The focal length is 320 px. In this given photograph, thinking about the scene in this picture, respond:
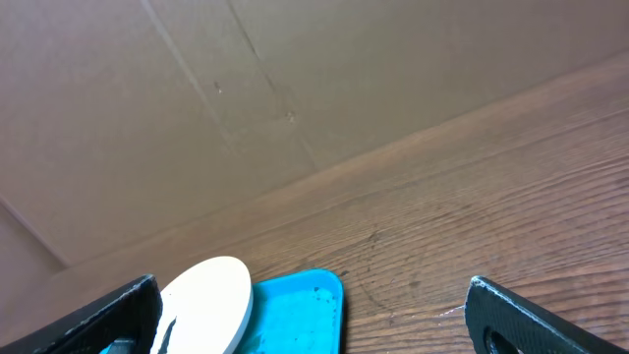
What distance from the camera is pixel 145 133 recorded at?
2.225 feet

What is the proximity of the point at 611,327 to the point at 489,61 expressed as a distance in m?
0.435

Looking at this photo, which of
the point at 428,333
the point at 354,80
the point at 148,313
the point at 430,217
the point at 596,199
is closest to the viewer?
the point at 148,313

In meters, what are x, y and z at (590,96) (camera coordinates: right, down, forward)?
(0.379, -0.107, 0.430)

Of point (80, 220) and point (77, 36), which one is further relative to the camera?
point (80, 220)

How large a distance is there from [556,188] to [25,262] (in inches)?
47.86

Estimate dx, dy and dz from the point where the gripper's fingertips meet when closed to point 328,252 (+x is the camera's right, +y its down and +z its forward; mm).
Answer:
(23, 65, 324)

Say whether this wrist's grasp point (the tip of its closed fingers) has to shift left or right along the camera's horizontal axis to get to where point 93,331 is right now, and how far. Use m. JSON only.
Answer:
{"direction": "left", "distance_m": 0.046}

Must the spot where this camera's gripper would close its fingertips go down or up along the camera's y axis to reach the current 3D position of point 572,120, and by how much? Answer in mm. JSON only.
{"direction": "up", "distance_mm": 106}

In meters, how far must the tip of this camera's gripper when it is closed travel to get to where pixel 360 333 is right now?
0.232

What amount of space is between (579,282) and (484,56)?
1.311ft

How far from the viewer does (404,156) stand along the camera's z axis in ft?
1.759

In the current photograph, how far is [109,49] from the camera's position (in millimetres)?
603

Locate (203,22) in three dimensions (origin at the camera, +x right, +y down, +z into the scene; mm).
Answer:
(-189, -270, 556)

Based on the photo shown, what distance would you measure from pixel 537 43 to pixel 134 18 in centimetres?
68.4

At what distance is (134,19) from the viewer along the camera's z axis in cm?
57.0

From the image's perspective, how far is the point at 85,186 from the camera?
0.773m

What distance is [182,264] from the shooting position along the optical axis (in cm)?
59.0

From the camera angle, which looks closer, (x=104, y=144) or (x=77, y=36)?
(x=77, y=36)

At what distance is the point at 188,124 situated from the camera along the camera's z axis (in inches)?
25.74

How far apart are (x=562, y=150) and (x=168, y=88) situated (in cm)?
64.4

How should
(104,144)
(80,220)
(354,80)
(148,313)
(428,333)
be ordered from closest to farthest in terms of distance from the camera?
(148,313) → (428,333) → (354,80) → (104,144) → (80,220)

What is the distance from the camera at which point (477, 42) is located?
511 mm

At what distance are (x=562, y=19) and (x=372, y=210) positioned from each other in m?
0.411

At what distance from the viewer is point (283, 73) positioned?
57.9 cm

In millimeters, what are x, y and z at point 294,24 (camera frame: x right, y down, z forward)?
(-29, -257, 538)

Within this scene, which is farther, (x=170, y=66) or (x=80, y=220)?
(x=80, y=220)
